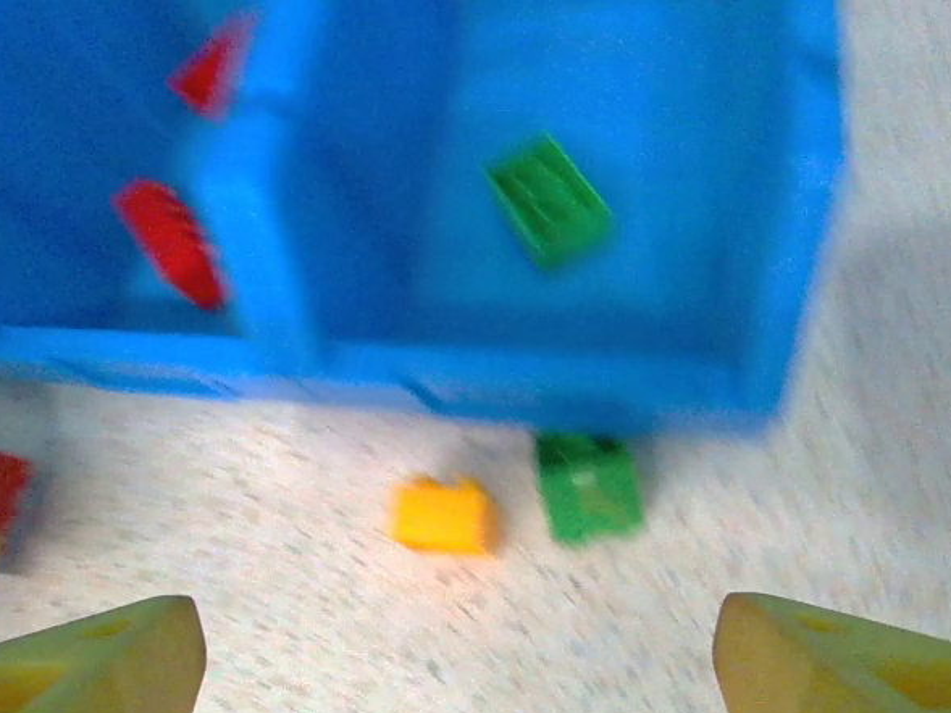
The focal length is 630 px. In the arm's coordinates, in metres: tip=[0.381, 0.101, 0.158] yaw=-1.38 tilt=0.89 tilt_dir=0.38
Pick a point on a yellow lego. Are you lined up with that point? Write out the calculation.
Yellow lego: at (451, 520)
Spot straight below the gripper: (547, 652)
Offset right in the picture ~ -0.026 m
Offset up in the picture ~ 0.040 m
Picture right, in the arm's axes = (cos(yaw), sin(yaw)) = (cos(-1.38), sin(-1.38)) = (0.190, -0.982)
Picture up, in the arm's axes = (-sin(yaw), cos(yaw)) = (0.982, 0.190)
Move = offset right * picture right + offset up * picture up = -0.026 * (0.190, -0.982) + 0.040 * (0.982, 0.190) = (0.034, 0.033) m
Target = tip + move = (0.381, 0.101) + (0.034, 0.033) = (0.415, 0.134) m
Length of the move = sqrt(0.034**2 + 0.033**2) = 0.047 m
Lined up (within 0.02 m)? 0.047 >= 0.02, so no
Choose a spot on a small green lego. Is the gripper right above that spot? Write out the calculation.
Small green lego: at (551, 202)
Spot straight below the gripper: (547, 652)
Offset right in the picture ~ 0.015 m
Offset up in the picture ~ 0.165 m
Picture right, in the arm's axes = (cos(yaw), sin(yaw)) = (cos(-1.38), sin(-1.38)) = (0.190, -0.982)
Picture up, in the arm's axes = (-sin(yaw), cos(yaw)) = (0.982, 0.190)
Move = offset right * picture right + offset up * picture up = 0.015 * (0.190, -0.982) + 0.165 * (0.982, 0.190) = (0.165, 0.017) m
Target = tip + move = (0.381, 0.101) + (0.165, 0.017) = (0.546, 0.118) m
Length of the move = sqrt(0.165**2 + 0.017**2) = 0.166 m
Lined up (within 0.02 m)? 0.166 >= 0.02, so no
